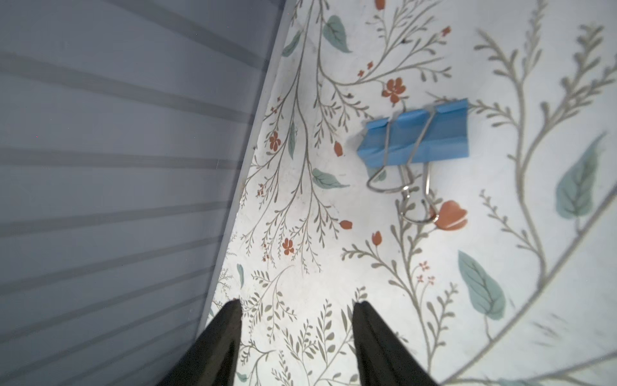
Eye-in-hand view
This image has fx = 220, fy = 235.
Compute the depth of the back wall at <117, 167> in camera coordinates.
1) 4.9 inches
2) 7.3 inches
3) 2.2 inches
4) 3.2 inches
2

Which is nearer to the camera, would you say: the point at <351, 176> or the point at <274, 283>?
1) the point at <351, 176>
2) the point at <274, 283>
1

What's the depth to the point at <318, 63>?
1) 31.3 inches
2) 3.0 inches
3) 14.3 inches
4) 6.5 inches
4

